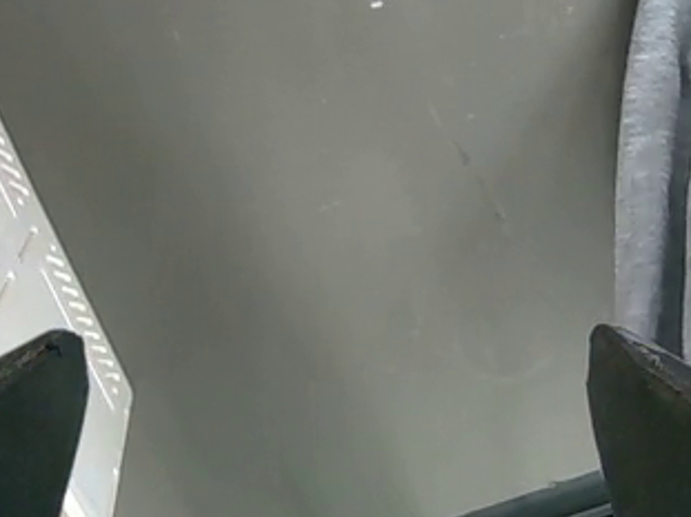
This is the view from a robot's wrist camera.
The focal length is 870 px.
(1) I need to know which of the spot at pixel (x=298, y=269) and the spot at pixel (x=198, y=3) is farther from the camera.
A) the spot at pixel (x=198, y=3) B) the spot at pixel (x=298, y=269)
Solution: B
(2) How much distance separates the camera from the spot at pixel (x=403, y=265)?
A) 650 mm B) 174 mm C) 336 mm
Solution: C
(3) Estimate the distance that separates the spot at pixel (x=403, y=265) and the spot at pixel (x=569, y=56).
A) 46 mm B) 98 mm
Solution: B
(4) Which object, the spot at pixel (x=196, y=464) or the spot at pixel (x=569, y=56), has more distance to the camera?
A) the spot at pixel (x=569, y=56) B) the spot at pixel (x=196, y=464)
Solution: B
(5) Along the viewing direction, how far away is the spot at pixel (x=101, y=145)?
A) 434 mm B) 301 mm
Solution: B
(6) Please report the distance between the lens and the spot at pixel (x=178, y=462).
A) 150 mm B) 233 mm C) 557 mm D) 360 mm
Solution: D
